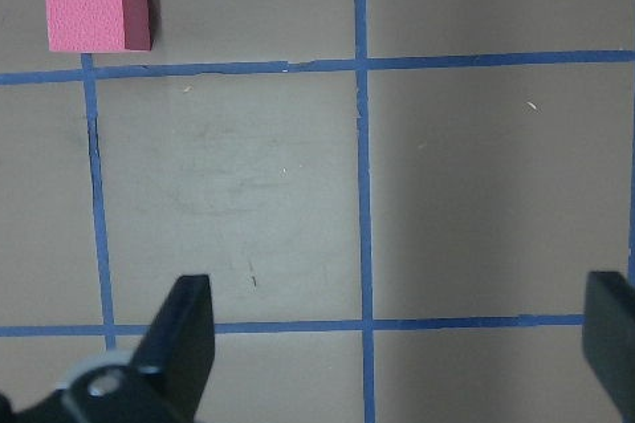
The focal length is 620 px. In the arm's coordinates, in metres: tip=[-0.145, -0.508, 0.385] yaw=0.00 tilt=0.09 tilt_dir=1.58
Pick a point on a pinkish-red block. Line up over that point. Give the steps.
Pinkish-red block: at (97, 12)
Spot straight below the gripper: (376, 126)
Gap right in the picture ≈ -0.214 m
Gap up in the picture ≈ 0.097 m
Picture right, in the arm's axes = (cos(yaw), sin(yaw)) = (cos(0.00), sin(0.00)) = (1.000, 0.000)
Picture up, in the arm's axes = (-sin(yaw), cos(yaw)) = (0.000, 1.000)
Move = gap right × picture right + gap up × picture up = -0.214 × (1.000, 0.000) + 0.097 × (0.000, 1.000) = (-0.214, 0.097) m
Goal = tip + move = (-0.145, -0.508) + (-0.214, 0.097) = (-0.359, -0.411) m
Length of the move = √((-0.214)² + 0.097²) = 0.235 m
Lined up already (within 0.02 m)? 0.235 ≥ 0.02, so no
